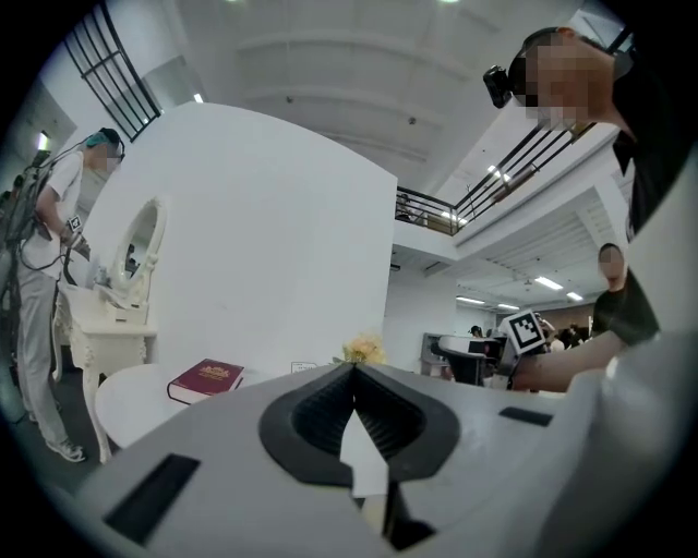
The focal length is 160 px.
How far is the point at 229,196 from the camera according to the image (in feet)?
2.73

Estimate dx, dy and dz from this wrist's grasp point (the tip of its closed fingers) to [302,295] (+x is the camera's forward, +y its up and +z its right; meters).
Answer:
(0.658, -0.020, -0.241)

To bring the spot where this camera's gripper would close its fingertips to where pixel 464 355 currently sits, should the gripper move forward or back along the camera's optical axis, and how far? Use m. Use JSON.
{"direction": "forward", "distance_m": 0.116}

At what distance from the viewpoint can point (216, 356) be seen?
640 mm

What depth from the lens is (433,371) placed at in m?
3.23

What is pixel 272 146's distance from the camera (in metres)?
0.96

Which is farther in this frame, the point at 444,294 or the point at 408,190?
the point at 444,294

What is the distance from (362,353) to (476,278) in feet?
16.09

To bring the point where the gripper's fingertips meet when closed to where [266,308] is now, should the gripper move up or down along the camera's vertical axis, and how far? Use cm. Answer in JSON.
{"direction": "down", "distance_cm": 8.2}

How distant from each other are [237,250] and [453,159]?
16.991 feet

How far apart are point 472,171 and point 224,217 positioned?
6693 mm

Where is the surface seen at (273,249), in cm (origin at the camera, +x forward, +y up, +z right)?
(79.7, 16.5, -40.4)

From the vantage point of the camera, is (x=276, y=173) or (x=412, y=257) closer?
(x=276, y=173)

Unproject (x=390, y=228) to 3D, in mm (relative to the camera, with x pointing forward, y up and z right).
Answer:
(919, 306, 231)

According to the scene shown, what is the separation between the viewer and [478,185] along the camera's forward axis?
2512 mm

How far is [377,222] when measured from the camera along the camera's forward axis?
913mm

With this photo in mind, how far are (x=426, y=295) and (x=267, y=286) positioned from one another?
13.105ft

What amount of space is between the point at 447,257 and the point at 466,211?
1553mm

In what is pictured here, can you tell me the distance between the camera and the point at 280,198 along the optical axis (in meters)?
0.87

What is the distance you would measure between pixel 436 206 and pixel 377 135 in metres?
3.09

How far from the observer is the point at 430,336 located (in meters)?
3.66

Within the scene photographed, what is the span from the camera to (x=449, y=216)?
3087mm

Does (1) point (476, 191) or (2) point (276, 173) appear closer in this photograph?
(2) point (276, 173)

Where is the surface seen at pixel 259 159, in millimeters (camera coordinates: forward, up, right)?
(921, 860, -653)

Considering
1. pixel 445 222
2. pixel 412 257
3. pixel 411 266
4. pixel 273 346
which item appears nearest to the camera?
pixel 273 346

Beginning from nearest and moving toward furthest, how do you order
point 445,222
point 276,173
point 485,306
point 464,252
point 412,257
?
point 276,173, point 464,252, point 445,222, point 412,257, point 485,306

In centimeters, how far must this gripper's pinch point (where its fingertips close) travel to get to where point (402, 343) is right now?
399.7
